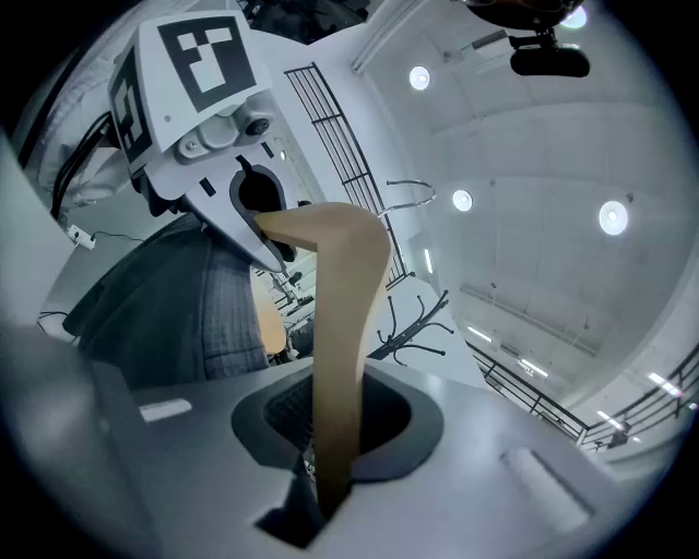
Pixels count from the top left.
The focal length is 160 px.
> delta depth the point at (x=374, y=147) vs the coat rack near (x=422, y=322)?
8.9ft.
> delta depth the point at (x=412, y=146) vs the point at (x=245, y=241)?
11.6ft.
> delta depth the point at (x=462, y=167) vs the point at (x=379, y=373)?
10.3ft.
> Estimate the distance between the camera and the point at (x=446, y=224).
14.3ft.
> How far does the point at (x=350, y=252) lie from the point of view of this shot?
0.3ft.
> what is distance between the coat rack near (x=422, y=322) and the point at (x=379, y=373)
2.7ft.
